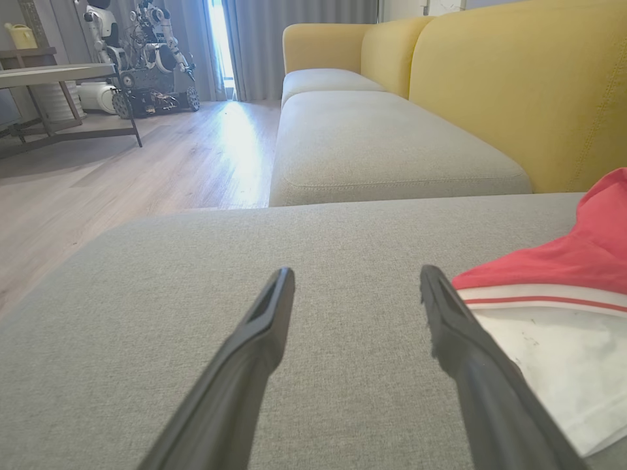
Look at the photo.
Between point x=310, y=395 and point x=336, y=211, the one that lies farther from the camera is point x=336, y=211.
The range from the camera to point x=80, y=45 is 3.262 m.
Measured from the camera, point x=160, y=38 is 2.994 m away.
